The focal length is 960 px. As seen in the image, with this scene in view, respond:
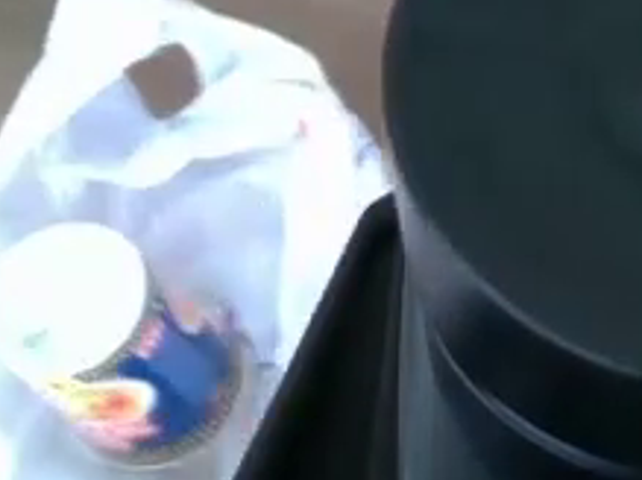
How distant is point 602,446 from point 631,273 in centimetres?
1.2

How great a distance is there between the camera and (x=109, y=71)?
18.53 inches

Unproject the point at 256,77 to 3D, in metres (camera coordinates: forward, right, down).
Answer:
(0.486, -0.029, -0.080)

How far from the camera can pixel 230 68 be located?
0.490 m

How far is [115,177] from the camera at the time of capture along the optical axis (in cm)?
50.3

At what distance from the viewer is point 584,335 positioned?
0.145ft

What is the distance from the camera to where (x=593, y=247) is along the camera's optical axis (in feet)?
0.151

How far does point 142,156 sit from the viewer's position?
0.504 metres

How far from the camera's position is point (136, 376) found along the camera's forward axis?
0.408 meters

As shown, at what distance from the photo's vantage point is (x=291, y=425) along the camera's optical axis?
0.293 ft

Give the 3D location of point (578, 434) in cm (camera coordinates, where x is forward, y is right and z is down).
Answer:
(5.2, 1.4, 1.1)

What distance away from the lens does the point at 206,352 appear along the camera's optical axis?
44.0 centimetres

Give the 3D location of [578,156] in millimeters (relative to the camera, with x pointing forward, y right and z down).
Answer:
(48, 13, -4)
